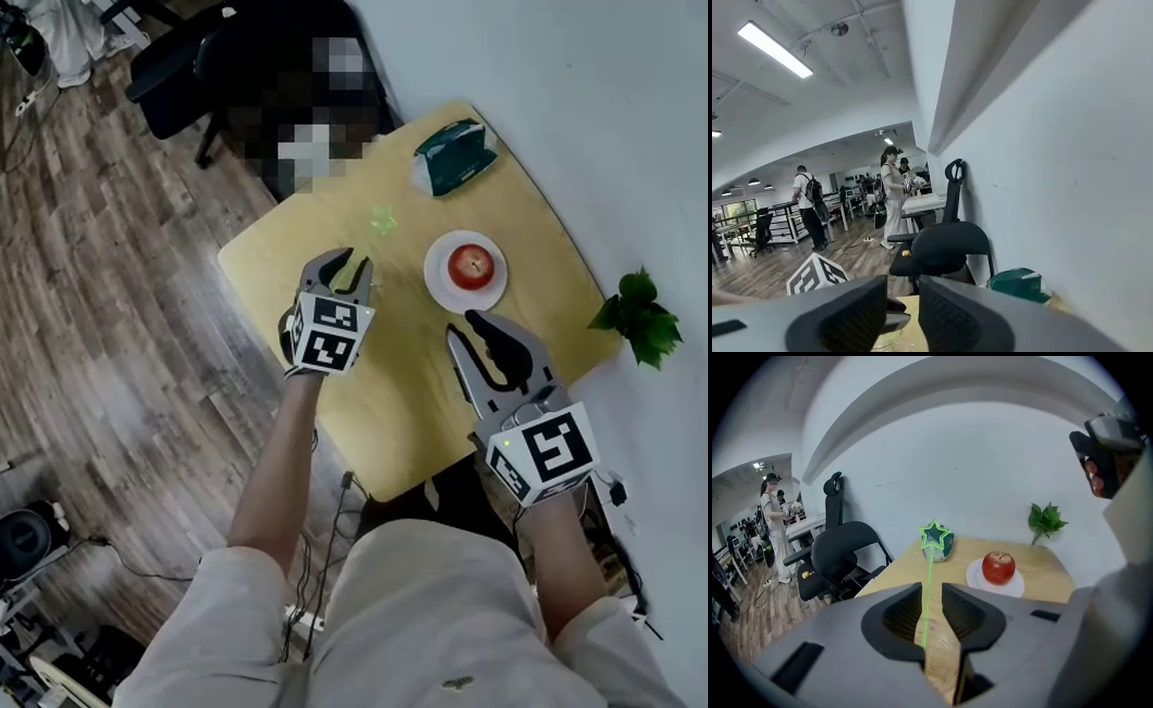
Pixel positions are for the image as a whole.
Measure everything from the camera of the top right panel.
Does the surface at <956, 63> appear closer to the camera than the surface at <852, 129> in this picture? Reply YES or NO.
YES
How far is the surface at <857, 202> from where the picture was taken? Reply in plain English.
From the lens, the surface at <857, 202> is about 477 centimetres away.
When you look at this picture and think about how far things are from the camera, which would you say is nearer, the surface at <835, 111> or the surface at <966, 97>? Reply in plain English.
Of the surface at <835, 111> and the surface at <966, 97>, nearest the camera position is the surface at <966, 97>.
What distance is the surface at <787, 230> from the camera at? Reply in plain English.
The depth of the surface at <787, 230> is 318 centimetres.
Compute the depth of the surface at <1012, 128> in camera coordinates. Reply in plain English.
The camera's distance to the surface at <1012, 128> comes out to 55 centimetres.
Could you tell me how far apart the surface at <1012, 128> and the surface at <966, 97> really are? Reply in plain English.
The 3D distance between the surface at <1012, 128> and the surface at <966, 97> comes to 48 centimetres.
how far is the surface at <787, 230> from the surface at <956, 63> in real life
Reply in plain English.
The distance separating the surface at <956, 63> and the surface at <787, 230> is roughly 502 centimetres.
